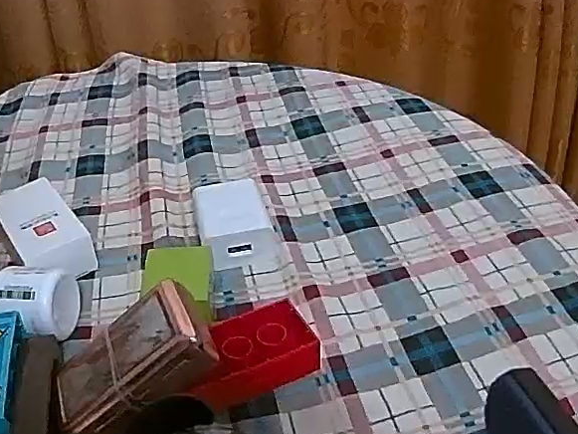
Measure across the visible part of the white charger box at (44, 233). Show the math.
Actual span ≈ 4.2 cm
Edge pixels: (10, 252), (76, 217)
Apparent span = √((76 − 10)² + (252 − 217)²) = 75 px
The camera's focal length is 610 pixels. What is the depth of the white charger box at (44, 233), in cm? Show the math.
Distance from the camera = focal length × actual span / apparent span = 610 × 4.2 / 75 = 34.2 cm
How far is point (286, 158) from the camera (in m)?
0.410
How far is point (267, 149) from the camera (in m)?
0.423
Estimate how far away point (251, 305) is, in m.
0.301
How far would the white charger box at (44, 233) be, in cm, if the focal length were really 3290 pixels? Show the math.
Distance from the camera = focal length × actual span / apparent span = 3290 × 4.2 / 75 = 184.2 cm
